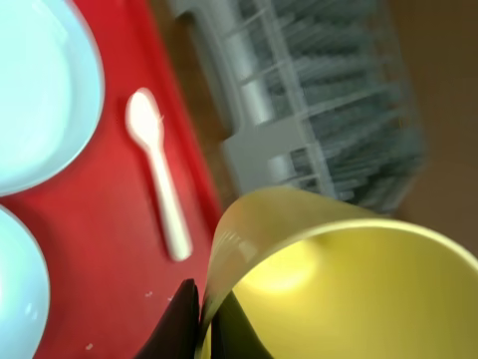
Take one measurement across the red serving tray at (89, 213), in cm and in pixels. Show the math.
Actual size: about 17.8 cm
Opposite edges: (1, 203), (200, 156)
Apparent size = sqrt((200 - 1)^2 + (203 - 156)^2) = 204 px
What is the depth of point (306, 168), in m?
0.33
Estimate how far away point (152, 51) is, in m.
0.32
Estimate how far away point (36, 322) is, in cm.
17.5
